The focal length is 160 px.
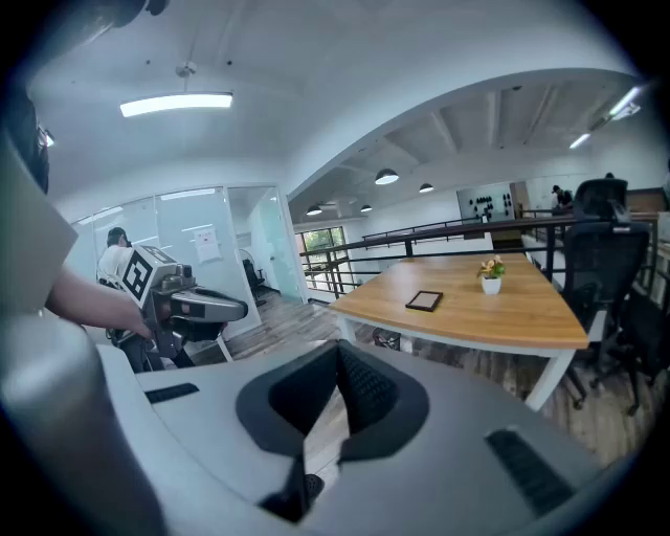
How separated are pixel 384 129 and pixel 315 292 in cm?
284.4

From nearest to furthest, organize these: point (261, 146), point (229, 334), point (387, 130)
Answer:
point (387, 130) → point (229, 334) → point (261, 146)

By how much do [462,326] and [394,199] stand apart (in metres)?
6.371

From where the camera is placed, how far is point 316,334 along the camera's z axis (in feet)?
6.206

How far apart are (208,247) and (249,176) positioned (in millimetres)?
1345

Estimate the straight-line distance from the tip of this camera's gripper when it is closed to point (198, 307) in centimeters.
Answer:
18.0

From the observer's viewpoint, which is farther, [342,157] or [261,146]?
[261,146]

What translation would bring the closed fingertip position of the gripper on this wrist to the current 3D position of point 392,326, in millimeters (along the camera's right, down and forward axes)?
(210, 173, 435)

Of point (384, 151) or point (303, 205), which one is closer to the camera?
point (384, 151)

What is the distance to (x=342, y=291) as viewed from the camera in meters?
2.820

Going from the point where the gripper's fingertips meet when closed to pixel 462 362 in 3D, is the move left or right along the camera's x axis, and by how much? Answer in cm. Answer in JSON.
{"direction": "right", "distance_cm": 96.3}

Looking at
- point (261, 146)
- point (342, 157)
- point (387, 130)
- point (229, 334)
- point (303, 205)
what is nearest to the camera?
point (387, 130)

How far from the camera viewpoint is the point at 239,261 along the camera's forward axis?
2.234 metres

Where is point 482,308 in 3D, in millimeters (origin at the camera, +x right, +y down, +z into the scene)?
(508, 153, 427)

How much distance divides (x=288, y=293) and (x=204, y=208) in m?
2.258

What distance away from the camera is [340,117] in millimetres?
1552

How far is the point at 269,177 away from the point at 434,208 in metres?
5.472

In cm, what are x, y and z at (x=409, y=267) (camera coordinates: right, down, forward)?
(54.1, 2.1, 111.0)

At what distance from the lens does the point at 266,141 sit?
241.9 centimetres

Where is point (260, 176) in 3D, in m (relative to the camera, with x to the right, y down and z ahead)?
(-1.330, -1.536, 2.387)

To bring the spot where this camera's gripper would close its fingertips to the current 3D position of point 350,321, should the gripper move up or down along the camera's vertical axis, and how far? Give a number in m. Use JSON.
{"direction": "down", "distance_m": 0.249}

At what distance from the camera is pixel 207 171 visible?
71.61 inches

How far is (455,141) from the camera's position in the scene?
3.281 meters

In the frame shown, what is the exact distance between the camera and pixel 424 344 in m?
1.241

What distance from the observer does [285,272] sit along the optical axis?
3.170m

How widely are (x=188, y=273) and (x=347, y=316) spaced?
0.656 meters

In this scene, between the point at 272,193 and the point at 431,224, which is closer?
the point at 272,193
